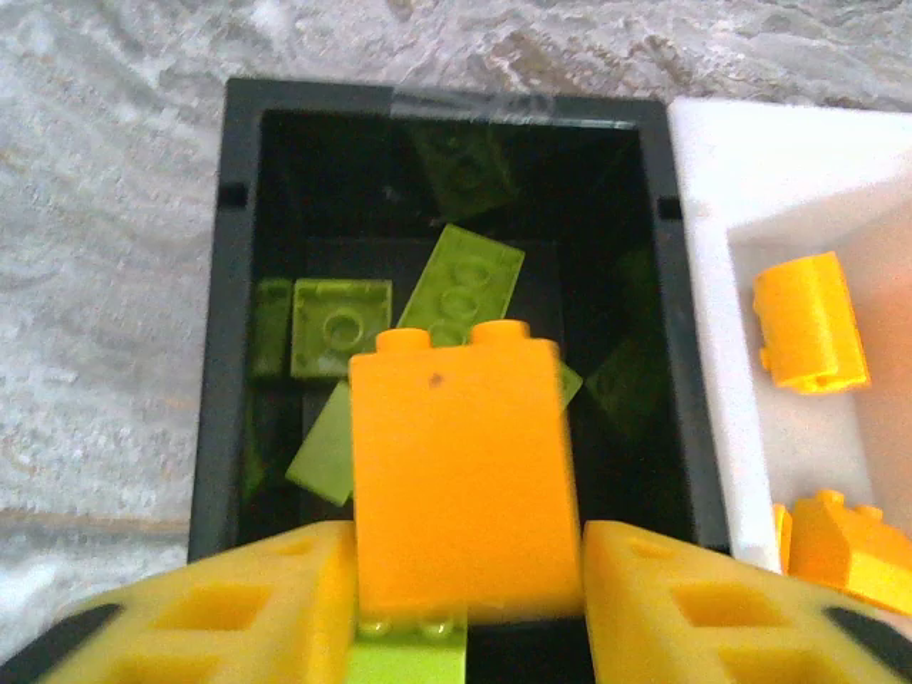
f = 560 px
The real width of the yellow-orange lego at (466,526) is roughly 34 millimeters.
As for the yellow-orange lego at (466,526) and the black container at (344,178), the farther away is the black container.
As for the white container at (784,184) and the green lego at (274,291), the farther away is the white container.
